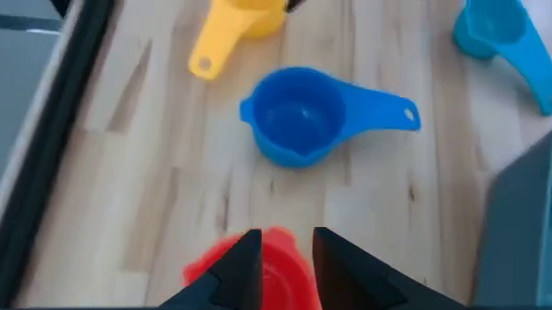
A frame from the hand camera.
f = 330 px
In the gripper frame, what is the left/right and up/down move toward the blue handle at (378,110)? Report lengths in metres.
0.085 right, 0.022 up

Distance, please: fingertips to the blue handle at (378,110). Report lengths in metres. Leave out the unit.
0.185

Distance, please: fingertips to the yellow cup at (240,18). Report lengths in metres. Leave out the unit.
0.250

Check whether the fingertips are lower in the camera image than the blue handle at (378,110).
yes

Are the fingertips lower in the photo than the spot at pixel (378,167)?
yes

